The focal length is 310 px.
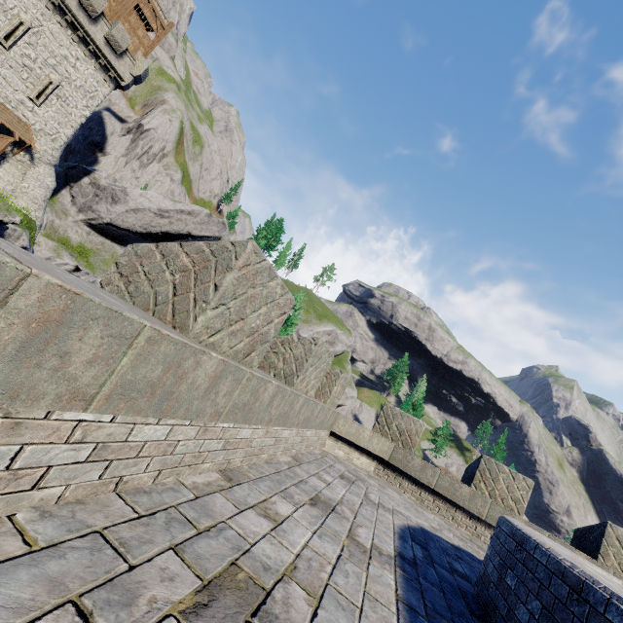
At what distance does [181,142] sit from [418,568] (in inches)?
2772

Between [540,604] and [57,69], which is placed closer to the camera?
[540,604]

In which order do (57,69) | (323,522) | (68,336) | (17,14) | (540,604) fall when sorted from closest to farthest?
1. (68,336)
2. (540,604)
3. (323,522)
4. (17,14)
5. (57,69)

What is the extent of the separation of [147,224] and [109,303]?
40.5m

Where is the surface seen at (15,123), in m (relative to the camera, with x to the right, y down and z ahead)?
(-21.93, -13.94, 23.05)

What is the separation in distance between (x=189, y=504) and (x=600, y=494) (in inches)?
4350

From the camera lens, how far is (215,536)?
2131mm

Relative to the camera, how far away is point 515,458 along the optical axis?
7875 centimetres

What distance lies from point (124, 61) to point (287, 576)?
1497 inches

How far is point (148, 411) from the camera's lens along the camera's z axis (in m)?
1.97

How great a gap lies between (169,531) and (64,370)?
4.07 ft

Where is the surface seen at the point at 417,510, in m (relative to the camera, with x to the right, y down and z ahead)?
(2.51, 4.73, 7.39)

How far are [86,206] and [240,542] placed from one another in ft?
137

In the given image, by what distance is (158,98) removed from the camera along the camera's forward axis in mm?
57906

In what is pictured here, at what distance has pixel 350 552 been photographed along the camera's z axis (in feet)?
10.4

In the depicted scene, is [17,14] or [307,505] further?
[17,14]

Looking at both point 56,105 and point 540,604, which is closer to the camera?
point 540,604

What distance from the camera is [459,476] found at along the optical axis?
229 feet

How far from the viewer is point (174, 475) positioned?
2555mm

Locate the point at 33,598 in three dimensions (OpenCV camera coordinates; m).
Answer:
(-1.04, 1.07, 1.16)

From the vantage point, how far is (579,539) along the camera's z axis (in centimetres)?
843

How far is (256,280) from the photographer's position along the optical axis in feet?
9.59

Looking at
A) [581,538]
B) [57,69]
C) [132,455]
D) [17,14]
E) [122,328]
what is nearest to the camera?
[122,328]
